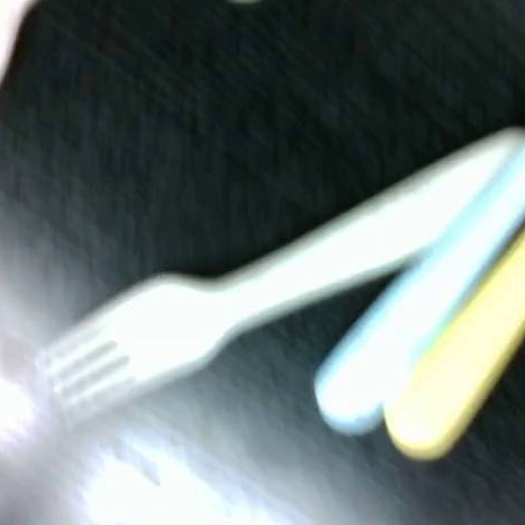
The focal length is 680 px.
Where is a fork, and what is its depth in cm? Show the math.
Position in the image: (159, 332)
Endpoints: (48, 382), (488, 177)
Apparent size = √((488 - 48)² + (382 - 177)²) = 485 px
Actual size ≈ 15.4 cm
Depth = focal length × actual size / apparent size = 680 × 15.4 / 485 = 21.6 cm
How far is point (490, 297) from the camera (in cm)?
20.8
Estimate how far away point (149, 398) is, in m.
0.224
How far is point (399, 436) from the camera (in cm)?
22.2
